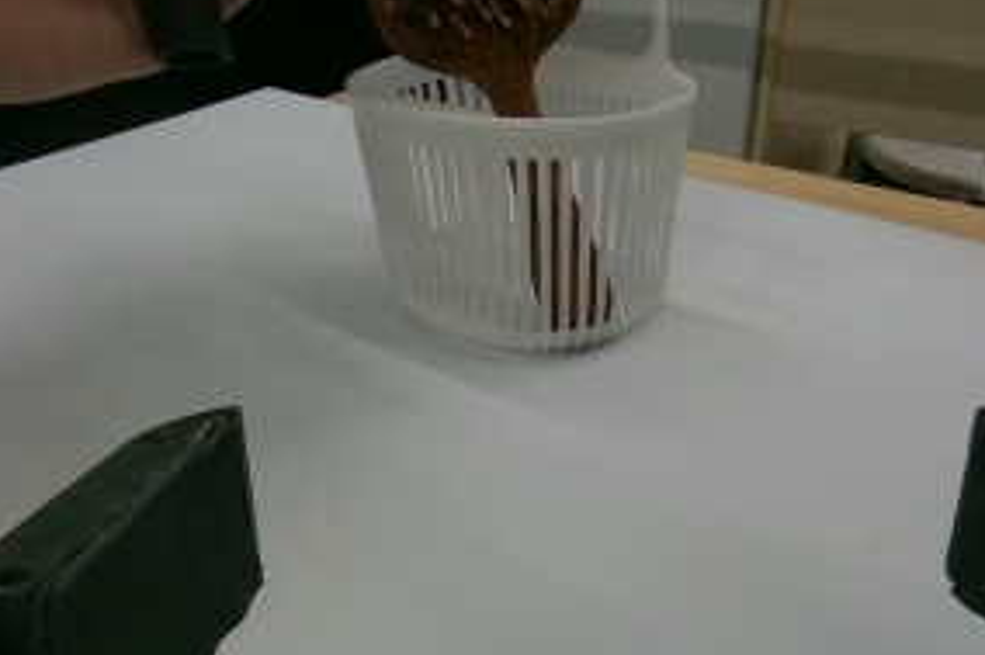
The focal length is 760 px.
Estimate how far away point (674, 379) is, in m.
0.29
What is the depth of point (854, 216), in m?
0.40
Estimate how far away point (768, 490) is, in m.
0.24
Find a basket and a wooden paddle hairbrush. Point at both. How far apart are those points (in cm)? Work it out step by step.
Basket: pixel (525, 206), depth ≈ 26.4 cm
Wooden paddle hairbrush: pixel (469, 25), depth ≈ 27.4 cm
Difference in the image plane ≈ 7.1 cm
Depth difference = 27.4 - 26.4 = 1.0 cm
Total distance = √(difference in the image plane² + depth difference²) = √(7.1² + 1.0²) = 7.2 cm
